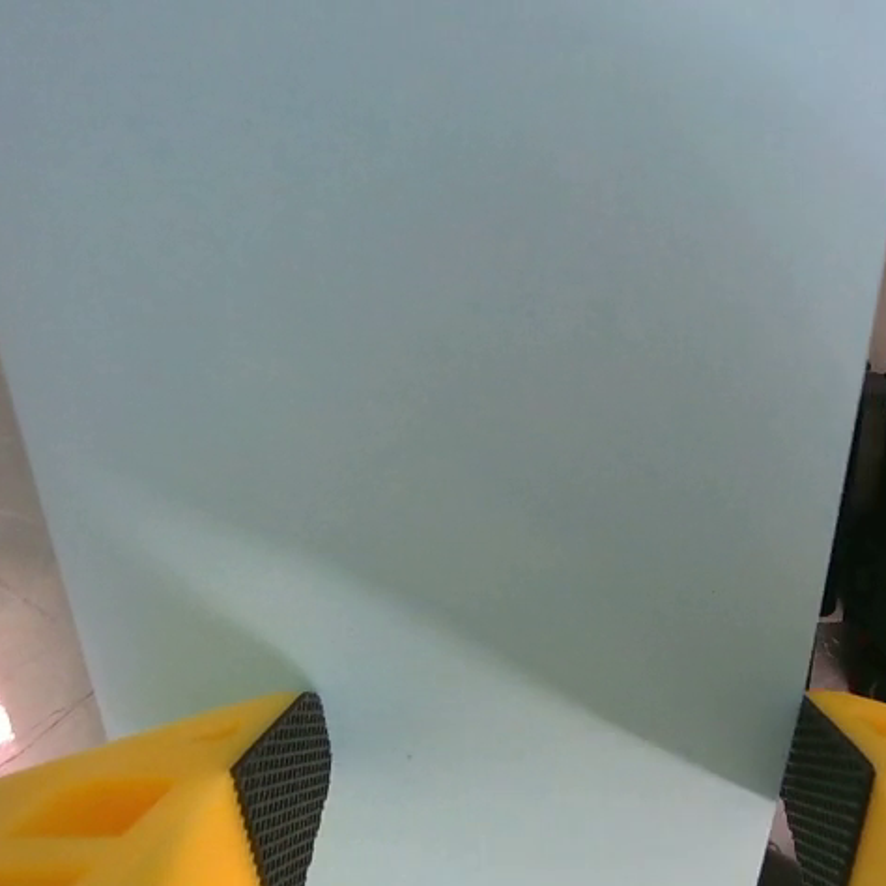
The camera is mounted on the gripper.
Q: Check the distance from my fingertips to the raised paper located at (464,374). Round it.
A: I'd put it at 5 centimeters.
